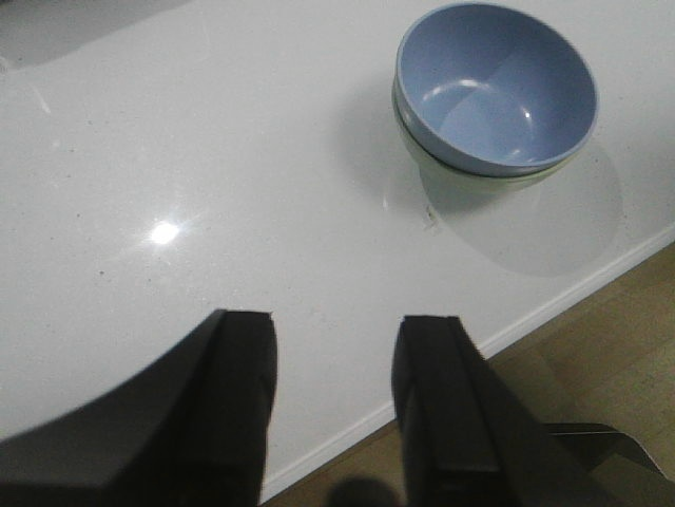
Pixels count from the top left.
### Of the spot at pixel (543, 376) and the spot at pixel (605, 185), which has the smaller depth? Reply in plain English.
Between the spot at pixel (605, 185) and the spot at pixel (543, 376), the nearer to the camera turns out to be the spot at pixel (605, 185).

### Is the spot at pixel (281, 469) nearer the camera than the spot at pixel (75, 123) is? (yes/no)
Yes.

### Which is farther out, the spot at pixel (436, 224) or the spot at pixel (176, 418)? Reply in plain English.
Measured from the camera, the farther of the spot at pixel (436, 224) and the spot at pixel (176, 418) is the spot at pixel (436, 224).

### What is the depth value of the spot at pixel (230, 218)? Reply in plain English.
The estimated depth of the spot at pixel (230, 218) from the camera is 0.379 m.

